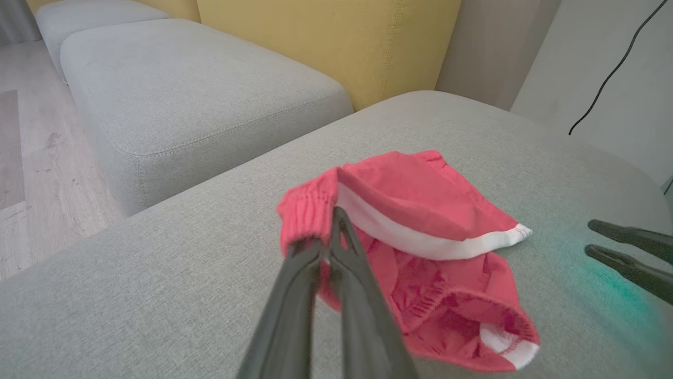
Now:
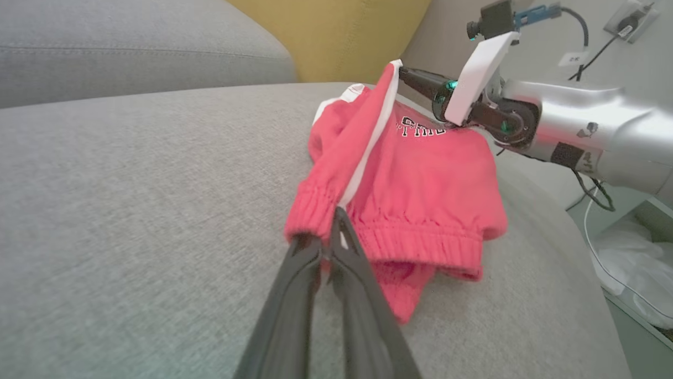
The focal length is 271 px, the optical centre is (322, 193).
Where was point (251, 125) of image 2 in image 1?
[311, 171]
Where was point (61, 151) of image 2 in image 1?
[222, 210]
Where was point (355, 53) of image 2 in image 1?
[397, 68]
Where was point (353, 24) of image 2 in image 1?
[388, 47]
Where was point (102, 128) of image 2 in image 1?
[236, 193]
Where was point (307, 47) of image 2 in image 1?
[354, 77]
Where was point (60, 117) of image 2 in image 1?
[216, 191]
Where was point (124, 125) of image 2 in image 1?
[245, 189]
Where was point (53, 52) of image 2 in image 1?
[195, 145]
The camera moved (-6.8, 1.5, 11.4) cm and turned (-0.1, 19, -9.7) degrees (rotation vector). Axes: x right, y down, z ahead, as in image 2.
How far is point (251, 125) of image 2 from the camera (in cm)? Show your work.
In image 1: (311, 171)
Lens distortion: small
Corrected for the turn = (311, 171) rotated by (0.1, -19, 9.7) degrees = (221, 159)
Disparity in y = 159 - 125 = 34 px
Pixels from centre = 159 - 193 = -34 px
Depth = (focal length · move down - pixels from centre · move ahead) / disparity = (271 · 1.5 - (-34) · 11.4) / 34 = (406.5 - (-387.6)) / 34 = 794.1 / 34 = 23.4 cm
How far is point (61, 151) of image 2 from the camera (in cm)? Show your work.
In image 1: (222, 210)
Lens distortion: too large to triangulate
Depth ≈ 14.2 cm
